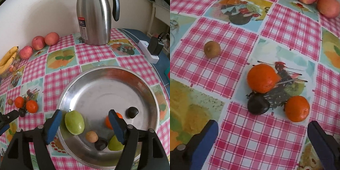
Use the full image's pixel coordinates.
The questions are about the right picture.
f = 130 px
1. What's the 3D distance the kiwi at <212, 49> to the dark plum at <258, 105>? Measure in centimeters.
9.9 centimeters.
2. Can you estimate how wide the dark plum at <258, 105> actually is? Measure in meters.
0.026 meters.
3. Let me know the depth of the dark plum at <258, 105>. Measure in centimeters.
15.5 centimeters.
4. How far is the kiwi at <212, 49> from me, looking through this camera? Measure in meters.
0.161 meters.
